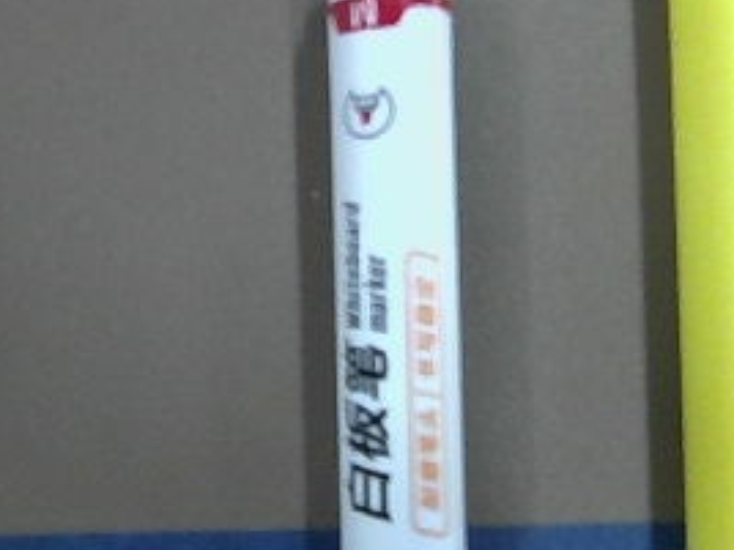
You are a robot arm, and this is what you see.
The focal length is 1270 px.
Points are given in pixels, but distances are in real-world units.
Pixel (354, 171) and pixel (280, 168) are 1.5 cm apart.
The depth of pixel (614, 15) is 17.4 cm.
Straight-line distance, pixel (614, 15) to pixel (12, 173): 8.3 cm.
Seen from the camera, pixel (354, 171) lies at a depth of 15.6 cm.
